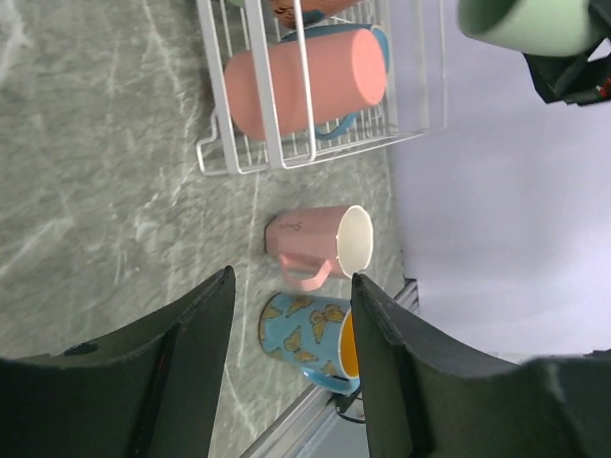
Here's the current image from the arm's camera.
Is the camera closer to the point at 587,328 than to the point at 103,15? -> no
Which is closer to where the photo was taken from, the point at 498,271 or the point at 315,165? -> the point at 315,165
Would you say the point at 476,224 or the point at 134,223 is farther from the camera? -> the point at 476,224
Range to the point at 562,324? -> about 77.4 centimeters
